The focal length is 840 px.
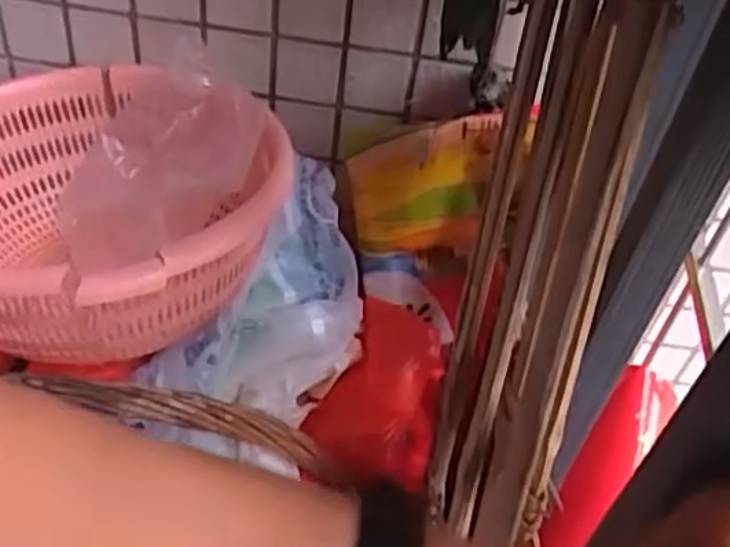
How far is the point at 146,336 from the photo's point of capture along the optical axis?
1.582 feet

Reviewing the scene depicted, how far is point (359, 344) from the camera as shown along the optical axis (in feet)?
1.991

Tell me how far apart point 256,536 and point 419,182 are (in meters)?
0.363

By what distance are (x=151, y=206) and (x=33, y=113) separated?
143 millimetres

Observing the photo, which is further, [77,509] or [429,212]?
[429,212]

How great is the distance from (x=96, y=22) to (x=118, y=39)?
0.018 metres

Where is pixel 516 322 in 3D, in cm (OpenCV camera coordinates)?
(7.5, 2.5, 42.3)

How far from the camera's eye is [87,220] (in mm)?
546

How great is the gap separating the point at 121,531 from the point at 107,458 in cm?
2.3

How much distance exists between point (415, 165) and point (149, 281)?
0.732 ft

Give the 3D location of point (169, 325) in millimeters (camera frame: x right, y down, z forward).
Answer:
(-115, 30, 489)

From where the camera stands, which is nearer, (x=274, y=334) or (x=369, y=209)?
(x=274, y=334)

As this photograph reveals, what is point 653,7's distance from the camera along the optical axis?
28.5 cm

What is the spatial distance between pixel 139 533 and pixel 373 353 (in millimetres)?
359

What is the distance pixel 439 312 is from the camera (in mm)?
661

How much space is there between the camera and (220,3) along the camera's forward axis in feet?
1.931

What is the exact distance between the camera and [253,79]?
0.628m

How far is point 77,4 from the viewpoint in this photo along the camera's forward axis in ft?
1.953

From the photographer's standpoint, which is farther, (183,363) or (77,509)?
(183,363)

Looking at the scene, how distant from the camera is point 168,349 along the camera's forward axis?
513 mm

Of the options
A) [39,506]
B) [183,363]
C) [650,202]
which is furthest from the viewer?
[183,363]

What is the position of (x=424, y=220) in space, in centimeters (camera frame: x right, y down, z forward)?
(4.1, -3.7, 60.1)

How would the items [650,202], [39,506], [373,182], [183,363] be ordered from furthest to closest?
[373,182]
[183,363]
[650,202]
[39,506]
